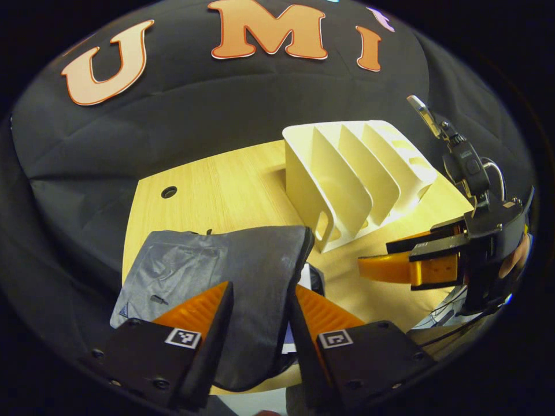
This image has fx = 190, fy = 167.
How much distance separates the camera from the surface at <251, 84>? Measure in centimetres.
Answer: 44.0
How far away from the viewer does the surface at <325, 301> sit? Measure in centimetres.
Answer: 10.8
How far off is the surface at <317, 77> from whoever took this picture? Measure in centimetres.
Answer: 46.2
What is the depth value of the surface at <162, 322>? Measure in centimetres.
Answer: 6.8
